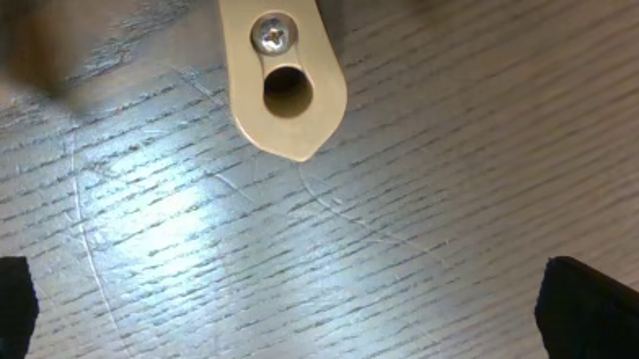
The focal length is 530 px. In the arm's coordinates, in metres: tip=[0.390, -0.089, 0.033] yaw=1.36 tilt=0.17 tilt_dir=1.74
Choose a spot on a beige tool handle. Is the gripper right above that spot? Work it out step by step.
Beige tool handle: at (289, 95)
Where the gripper would land: (255, 182)
Error right in the picture ≈ 0.006 m
Error up in the picture ≈ 0.028 m
Picture right, in the arm's axes = (cos(yaw), sin(yaw)) = (cos(1.36), sin(1.36)) = (0.209, 0.978)
Picture up, in the arm's axes = (-sin(yaw), cos(yaw)) = (-0.978, 0.209)
Move = error right × picture right + error up × picture up = 0.006 × (0.209, 0.978) + 0.028 × (-0.978, 0.209) = (-0.026, 0.012) m
Target = tip + move = (0.390, -0.089) + (-0.026, 0.012) = (0.364, -0.077) m
Distance to move = √((-0.026)² + 0.012²) = 0.029 m
Lined up (within 0.02 m)? 0.029 ≥ 0.02, so no
